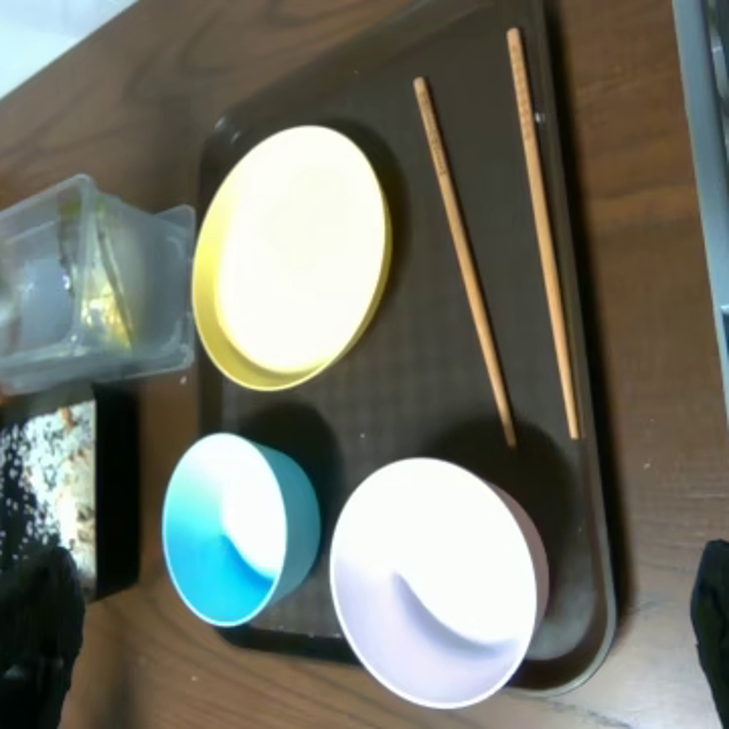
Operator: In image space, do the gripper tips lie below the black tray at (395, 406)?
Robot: Yes.
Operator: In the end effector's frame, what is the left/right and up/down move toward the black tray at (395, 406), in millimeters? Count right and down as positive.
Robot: 11, 121
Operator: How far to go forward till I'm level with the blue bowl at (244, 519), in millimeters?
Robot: 308
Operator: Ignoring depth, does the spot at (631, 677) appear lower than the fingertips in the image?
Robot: Yes.
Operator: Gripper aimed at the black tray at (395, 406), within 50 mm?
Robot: No.
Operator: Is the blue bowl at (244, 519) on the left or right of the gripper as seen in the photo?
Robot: left
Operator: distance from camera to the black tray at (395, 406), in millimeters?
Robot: 403
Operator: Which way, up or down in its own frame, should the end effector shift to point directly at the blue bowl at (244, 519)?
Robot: down
